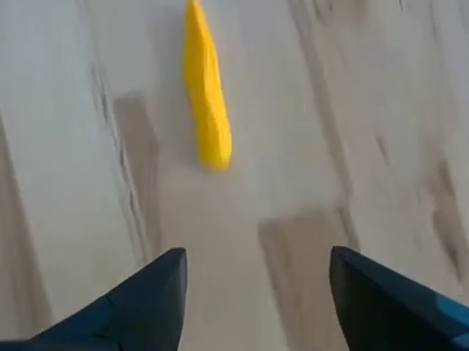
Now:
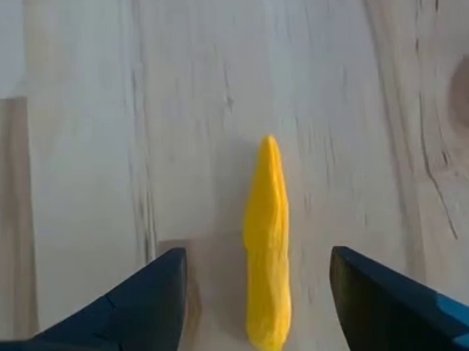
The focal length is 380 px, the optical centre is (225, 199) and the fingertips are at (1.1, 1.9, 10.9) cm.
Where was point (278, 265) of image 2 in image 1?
[214, 96]
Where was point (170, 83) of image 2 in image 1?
out of view
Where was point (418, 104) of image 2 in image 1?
out of view
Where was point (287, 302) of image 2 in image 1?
[226, 124]
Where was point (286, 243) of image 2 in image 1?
[218, 79]
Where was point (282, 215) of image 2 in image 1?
[212, 55]
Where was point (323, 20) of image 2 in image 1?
out of view
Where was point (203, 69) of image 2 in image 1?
out of view
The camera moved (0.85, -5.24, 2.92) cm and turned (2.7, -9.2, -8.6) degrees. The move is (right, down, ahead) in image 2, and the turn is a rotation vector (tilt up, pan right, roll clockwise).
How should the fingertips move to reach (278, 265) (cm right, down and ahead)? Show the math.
Match in image 1: (214, 96)
Lens distortion: small
Corrected for the turn = (214, 96) rotated by (-2.7, 9.2, 8.6) degrees = (289, 118)
Disparity in y = 118 - 265 = -147 px
Pixels from centre = 118 - 199 = -81 px
Depth = (focal length × move down - pixels from centre × move ahead) / disparity = (380 × (-5.24) - (-81) × 2.92) / (-147) = (-1991.2 - (-236.52)) / (-147) = -1754.68 / (-147) = 11.9 cm
Right of the camera = (x - centre x) × depth / focal length = (278 - 225) × 11.9 / 380 = 1.7 cm
Down from the camera = (y - centre y) × depth / focal length = (265 - 199) × 11.9 / 380 = 2.1 cm
Offset = (right, down, depth) - fingertips = (1.7, 2.1, 11.9) - (1.1, 1.9, 10.9) = (0.6, 0.2, 1.0) cm
Is that point where the fingertips would close? maybe
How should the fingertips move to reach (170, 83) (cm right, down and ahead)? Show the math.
Match in image 1: out of view, so can't triangulate
Depth by eye ≈ 13.2 cm
Right of the camera = (x - centre x) × depth / focal length = (170 - 225) × 13.2 / 380 = -1.9 cm
Down from the camera = (y - centre y) × depth / focal length = (83 - 199) × 13.2 / 380 = -4.0 cm
Offset = (right, down, depth) - fingertips = (-1.9, -4.0, 13.2) - (1.1, 1.9, 10.9) = (-3.0, -5.9, 2.3) cm
Is that point where the fingertips would close? no
